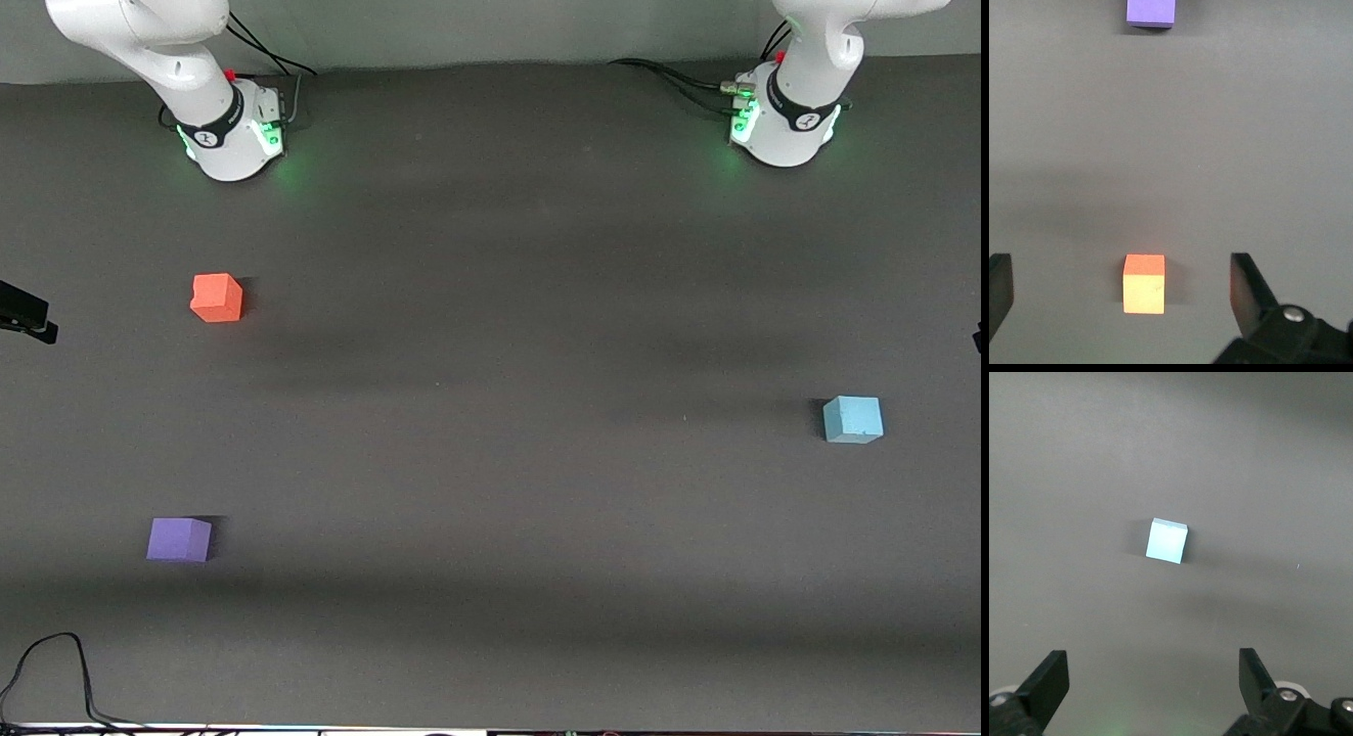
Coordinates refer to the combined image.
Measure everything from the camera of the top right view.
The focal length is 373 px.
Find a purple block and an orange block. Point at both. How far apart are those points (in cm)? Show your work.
Purple block: pixel (1151, 0), depth ≈ 47.2 cm
Orange block: pixel (1144, 283), depth ≈ 54.6 cm
Gap across the image ≈ 39.1 cm
Depth gap = 54.6 - 47.2 = 7.4 cm
Distance = √(gap across the image² + depth gap²) = √(39.1² + 7.4²) = 39.8 cm
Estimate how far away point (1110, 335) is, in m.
0.62
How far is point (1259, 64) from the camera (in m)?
0.53
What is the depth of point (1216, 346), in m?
0.61
